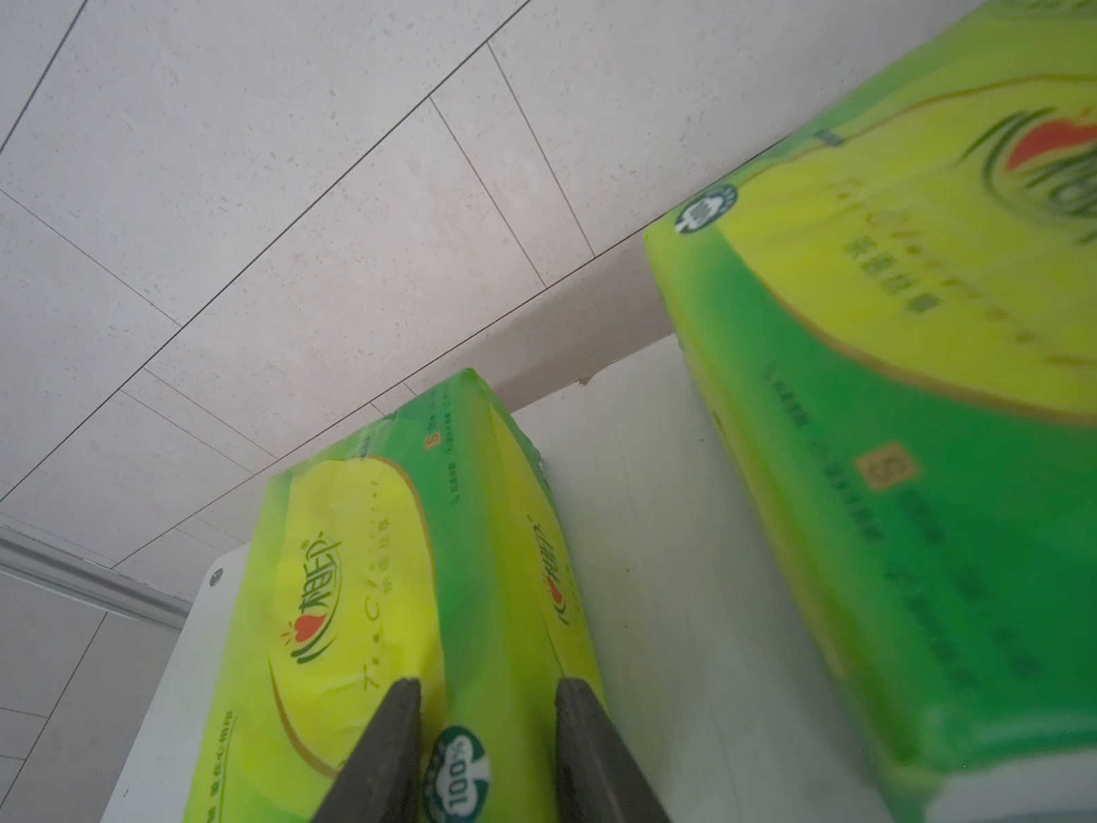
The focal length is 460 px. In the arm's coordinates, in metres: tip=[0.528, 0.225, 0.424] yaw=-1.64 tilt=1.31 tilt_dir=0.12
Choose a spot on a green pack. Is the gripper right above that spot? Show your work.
Green pack: pixel (912, 284)
Spot straight below the gripper: (488, 698)
Error right in the image ≈ 0.095 m
Error up in the image ≈ 0.041 m
Image right, in the arm's axes = (cos(yaw), sin(yaw)) = (cos(-1.64), sin(-1.64)) = (-0.069, -0.998)
Image up, in the arm's axes = (-sin(yaw), cos(yaw)) = (0.998, -0.069)
Move = error right × image right + error up × image up = 0.095 × (-0.069, -0.998) + 0.041 × (0.998, -0.069) = (0.034, -0.098) m
New position = tip + move = (0.528, 0.225) + (0.034, -0.098) = (0.562, 0.127) m
Distance to move = √(0.034² + (-0.098)²) = 0.104 m
Lined up (within 0.02 m)? 0.104 ≥ 0.02, so no
